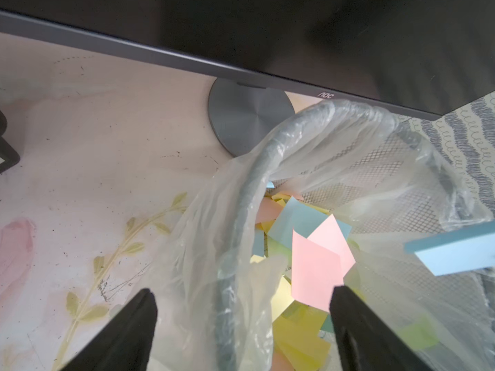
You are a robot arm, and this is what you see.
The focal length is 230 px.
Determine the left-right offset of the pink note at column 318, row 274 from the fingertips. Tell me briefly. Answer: About 6.6 cm right, I think.
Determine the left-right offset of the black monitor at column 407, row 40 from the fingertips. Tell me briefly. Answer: About 16.3 cm right, I think.
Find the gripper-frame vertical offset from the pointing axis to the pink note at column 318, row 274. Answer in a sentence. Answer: The up/down offset of the pink note at column 318, row 274 from the tool axis, in the gripper frame, is 8.3 cm down.
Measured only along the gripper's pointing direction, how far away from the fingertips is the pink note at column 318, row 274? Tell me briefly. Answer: 8.2 cm.
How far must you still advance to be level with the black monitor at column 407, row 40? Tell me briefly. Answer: Roughly 19.7 cm ahead of the tips.
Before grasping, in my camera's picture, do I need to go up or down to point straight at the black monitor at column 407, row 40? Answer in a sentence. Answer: Head up to aim at the black monitor at column 407, row 40.
